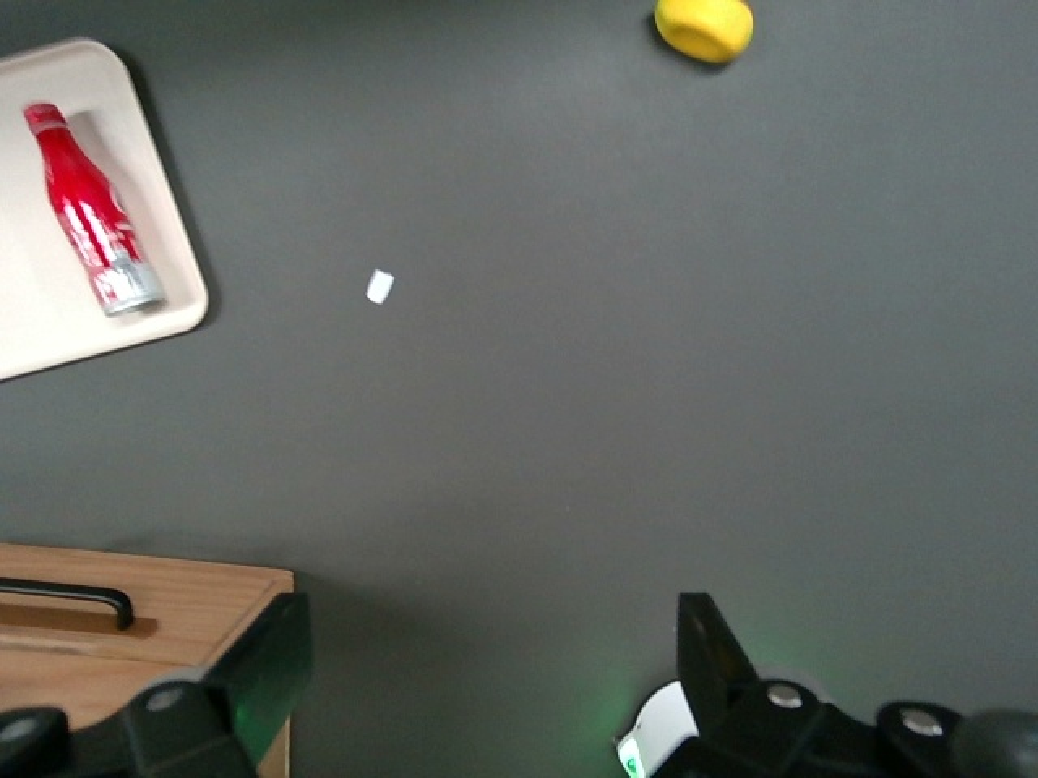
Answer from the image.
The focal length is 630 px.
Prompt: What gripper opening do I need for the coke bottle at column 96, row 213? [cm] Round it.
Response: 5cm

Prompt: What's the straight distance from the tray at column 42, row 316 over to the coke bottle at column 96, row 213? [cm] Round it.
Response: 14cm

